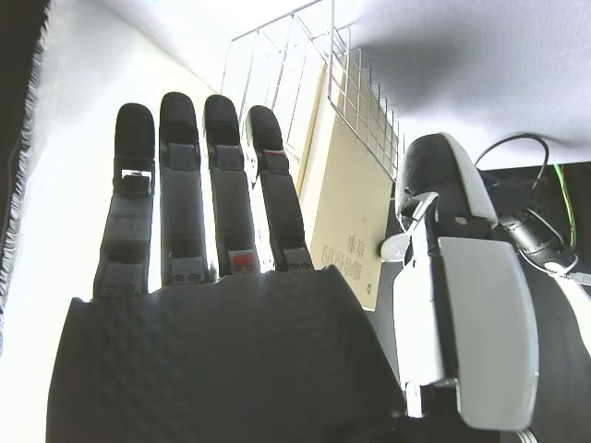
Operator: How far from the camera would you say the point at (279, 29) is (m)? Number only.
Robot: 0.28
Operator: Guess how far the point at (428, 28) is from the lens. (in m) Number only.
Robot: 0.25
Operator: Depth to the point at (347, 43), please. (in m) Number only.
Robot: 0.28
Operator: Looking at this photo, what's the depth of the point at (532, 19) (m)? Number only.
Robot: 0.23
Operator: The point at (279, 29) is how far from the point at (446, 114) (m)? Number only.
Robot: 0.24
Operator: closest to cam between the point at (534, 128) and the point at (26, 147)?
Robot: point at (26, 147)
